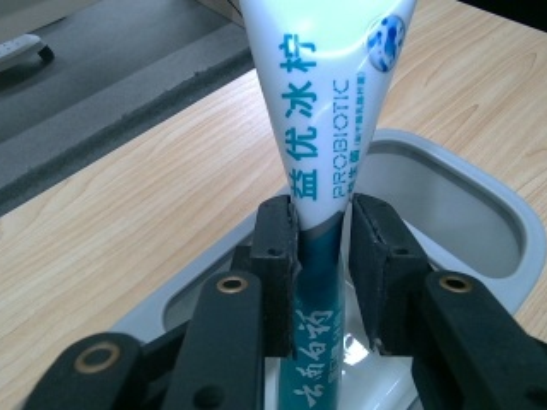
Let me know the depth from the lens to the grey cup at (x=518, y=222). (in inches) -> about 4.6 inches
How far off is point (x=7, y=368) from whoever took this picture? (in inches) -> about 8.7 inches
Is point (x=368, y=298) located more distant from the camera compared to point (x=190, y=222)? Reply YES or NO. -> NO
